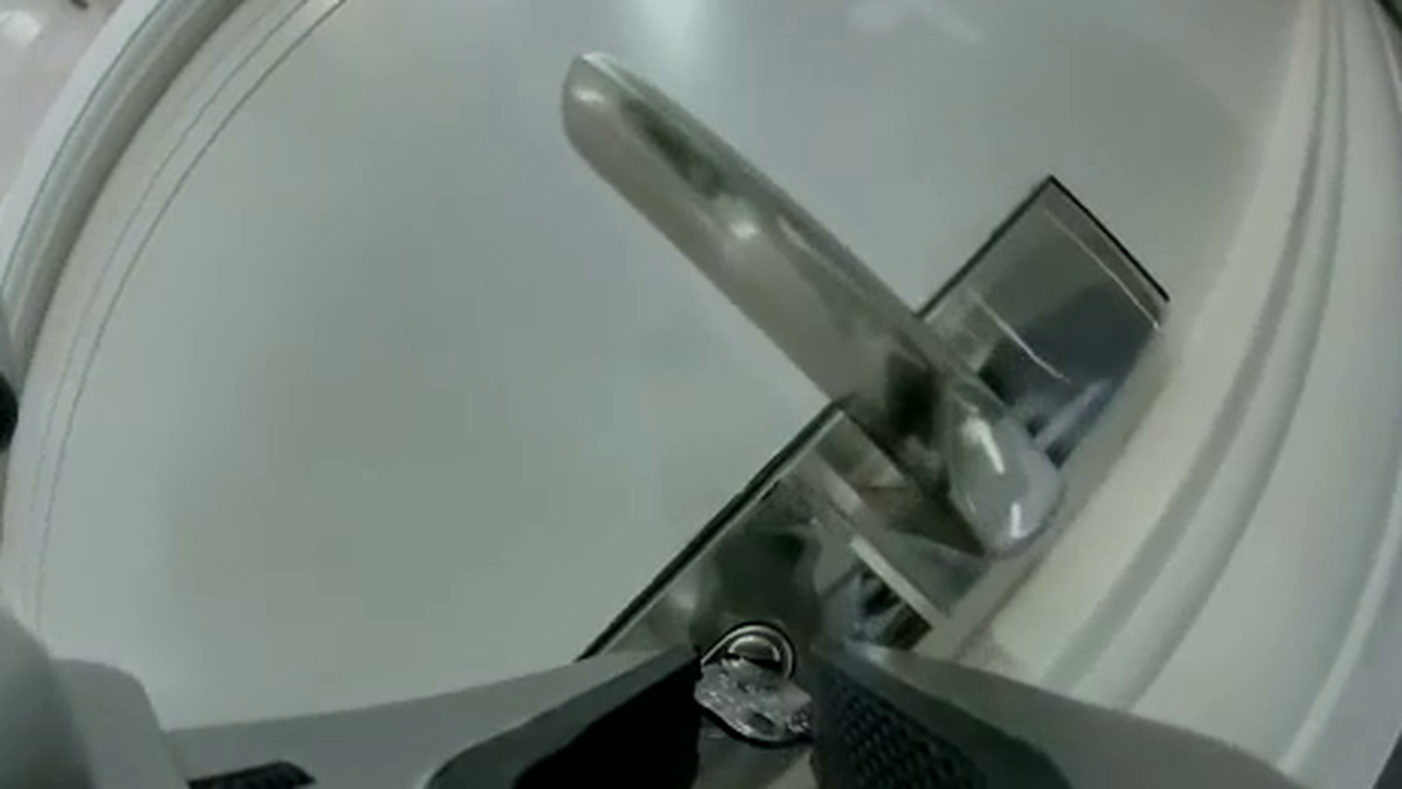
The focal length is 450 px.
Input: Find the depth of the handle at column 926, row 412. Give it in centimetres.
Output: Close to 7.3 centimetres.
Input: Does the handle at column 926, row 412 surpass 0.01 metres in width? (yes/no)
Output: yes
